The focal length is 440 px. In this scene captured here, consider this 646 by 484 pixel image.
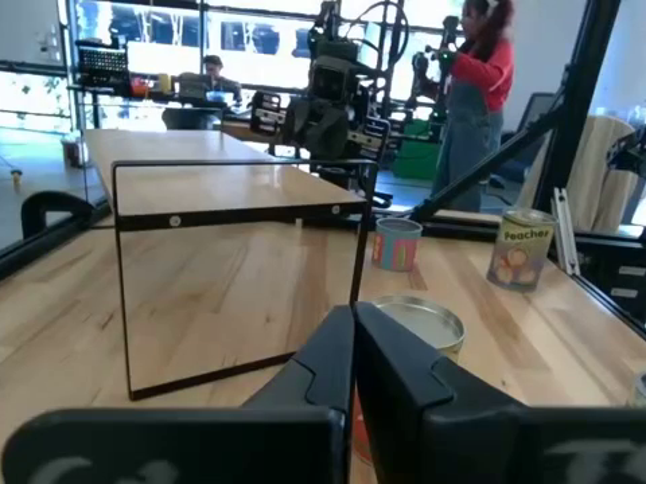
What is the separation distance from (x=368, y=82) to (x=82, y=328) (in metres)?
0.473

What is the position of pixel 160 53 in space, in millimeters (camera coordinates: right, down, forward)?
(-1426, -1659, 3781)

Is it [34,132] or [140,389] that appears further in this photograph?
[34,132]

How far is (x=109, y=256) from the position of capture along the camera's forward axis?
21.99 inches

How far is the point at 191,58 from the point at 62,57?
4.024ft

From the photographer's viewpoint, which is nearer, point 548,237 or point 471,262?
point 548,237

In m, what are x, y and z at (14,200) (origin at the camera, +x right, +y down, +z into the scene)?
(-2.245, -0.298, 3.078)

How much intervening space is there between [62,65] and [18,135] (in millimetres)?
932

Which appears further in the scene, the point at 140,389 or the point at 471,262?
the point at 471,262

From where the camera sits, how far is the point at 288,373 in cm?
6.9

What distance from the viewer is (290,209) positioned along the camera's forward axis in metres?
0.339

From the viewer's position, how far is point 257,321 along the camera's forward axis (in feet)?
1.475

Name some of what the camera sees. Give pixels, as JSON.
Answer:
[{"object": "bright-topped can", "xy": [416, 330]}]

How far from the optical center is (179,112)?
11.682 feet

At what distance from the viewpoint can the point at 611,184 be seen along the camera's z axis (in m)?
2.262

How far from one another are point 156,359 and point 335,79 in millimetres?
400

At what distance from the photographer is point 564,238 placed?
2.292 feet

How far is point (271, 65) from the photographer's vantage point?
3930 millimetres
